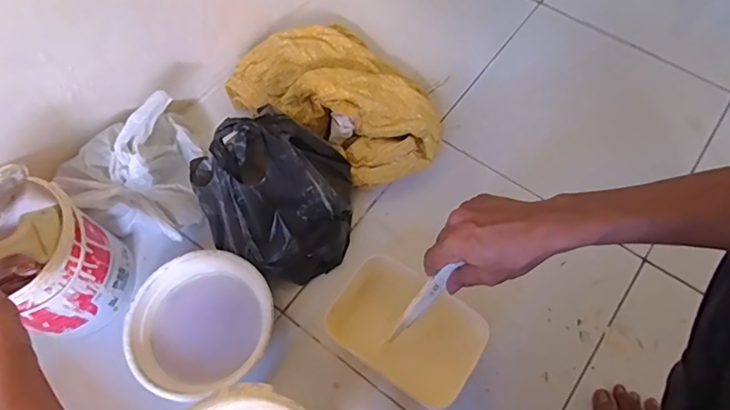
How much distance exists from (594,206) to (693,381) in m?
0.204

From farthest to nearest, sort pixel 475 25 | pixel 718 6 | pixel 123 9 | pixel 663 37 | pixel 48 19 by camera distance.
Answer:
pixel 663 37 > pixel 718 6 > pixel 475 25 > pixel 123 9 > pixel 48 19

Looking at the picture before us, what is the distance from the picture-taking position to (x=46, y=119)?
27.25 inches

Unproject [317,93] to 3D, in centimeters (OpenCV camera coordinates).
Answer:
(-7.5, -17.7, 76.7)

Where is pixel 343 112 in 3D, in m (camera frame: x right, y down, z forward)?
(-0.035, -0.152, 0.789)

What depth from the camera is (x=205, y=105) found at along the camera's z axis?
35.03 inches

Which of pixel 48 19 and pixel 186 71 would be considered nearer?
pixel 48 19

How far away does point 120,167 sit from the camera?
0.682 meters

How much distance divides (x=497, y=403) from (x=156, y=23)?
0.762 m

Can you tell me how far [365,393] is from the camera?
669 millimetres

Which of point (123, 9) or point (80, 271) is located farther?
point (123, 9)

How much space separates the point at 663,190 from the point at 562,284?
14.60 inches

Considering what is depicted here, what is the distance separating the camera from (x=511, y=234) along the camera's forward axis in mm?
425

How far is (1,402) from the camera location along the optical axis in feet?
1.260

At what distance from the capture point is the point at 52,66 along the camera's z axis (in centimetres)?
66.5

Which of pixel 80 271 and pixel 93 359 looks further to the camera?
pixel 93 359

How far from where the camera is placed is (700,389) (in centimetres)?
41.7

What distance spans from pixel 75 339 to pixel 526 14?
974mm

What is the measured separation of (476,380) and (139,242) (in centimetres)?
56.5

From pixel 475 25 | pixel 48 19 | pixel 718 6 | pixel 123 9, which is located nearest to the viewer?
pixel 48 19

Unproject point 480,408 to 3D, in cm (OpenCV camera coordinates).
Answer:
(15.9, 28.1, 65.3)

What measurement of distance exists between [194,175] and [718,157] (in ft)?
2.865

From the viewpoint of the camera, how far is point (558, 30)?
92.9 cm
